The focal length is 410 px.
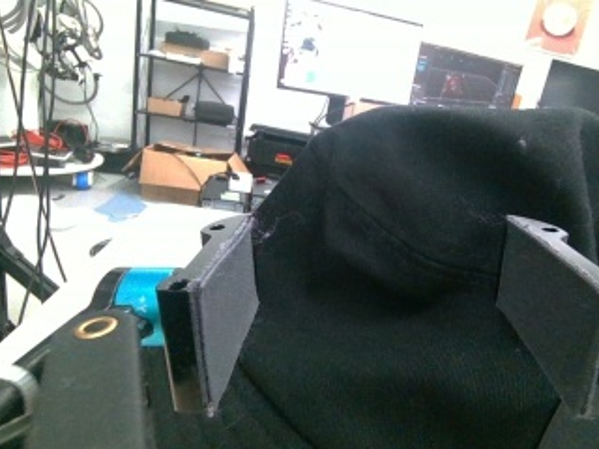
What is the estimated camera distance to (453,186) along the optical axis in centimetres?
14.1

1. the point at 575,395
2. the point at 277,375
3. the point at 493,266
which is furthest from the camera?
the point at 277,375

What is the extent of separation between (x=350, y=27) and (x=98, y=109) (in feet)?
6.865

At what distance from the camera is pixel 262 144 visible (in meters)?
2.886

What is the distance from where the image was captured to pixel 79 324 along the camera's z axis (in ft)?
0.221

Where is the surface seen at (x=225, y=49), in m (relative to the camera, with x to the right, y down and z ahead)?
(-0.522, -1.257, 2.975)

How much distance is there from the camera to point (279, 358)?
0.515 ft

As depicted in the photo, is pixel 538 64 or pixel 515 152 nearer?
pixel 515 152

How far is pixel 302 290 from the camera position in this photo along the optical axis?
0.166m

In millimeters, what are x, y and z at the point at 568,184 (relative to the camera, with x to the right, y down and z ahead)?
(80, -12, 113)

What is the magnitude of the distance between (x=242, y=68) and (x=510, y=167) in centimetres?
301.9

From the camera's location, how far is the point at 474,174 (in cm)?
13.8

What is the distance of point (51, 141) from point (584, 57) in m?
3.700

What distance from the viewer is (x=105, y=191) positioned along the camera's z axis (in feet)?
8.510

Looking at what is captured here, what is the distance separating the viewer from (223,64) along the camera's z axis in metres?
2.869

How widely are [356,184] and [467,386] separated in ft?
0.267

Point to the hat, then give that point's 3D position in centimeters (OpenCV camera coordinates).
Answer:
(429, 272), at (4.7, 1.7, 14.3)

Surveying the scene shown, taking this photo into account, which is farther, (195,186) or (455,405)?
(195,186)
